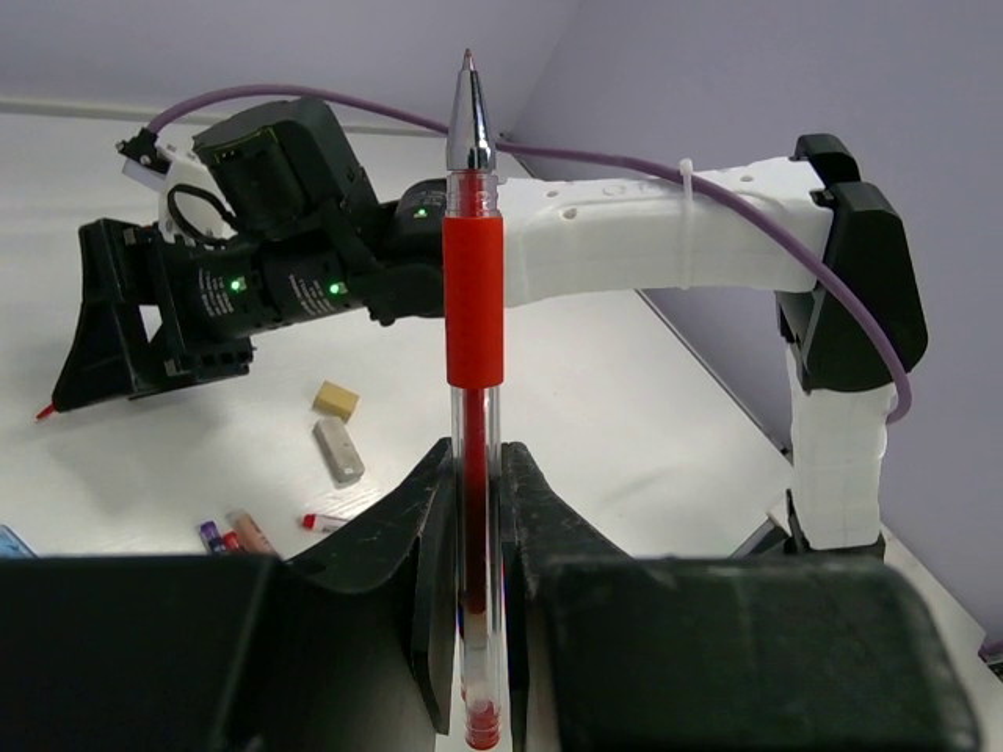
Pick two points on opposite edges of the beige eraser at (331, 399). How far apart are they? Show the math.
Actual size ≈ 3.1 cm
Edge pixels: (319, 393), (353, 410)
Size in the image = √((353 - 319)² + (410 - 393)²) = 38 px
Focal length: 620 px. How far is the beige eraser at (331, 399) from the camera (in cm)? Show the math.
Distance = focal length × actual size / size in the image = 620 × 3.1 / 38 = 50.6 cm
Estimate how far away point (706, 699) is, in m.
0.030
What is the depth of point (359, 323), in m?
0.596
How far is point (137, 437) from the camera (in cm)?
42.6
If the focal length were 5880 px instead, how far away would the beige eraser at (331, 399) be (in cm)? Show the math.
Distance = focal length × actual size / size in the image = 5880 × 3.1 / 38 = 479.7 cm
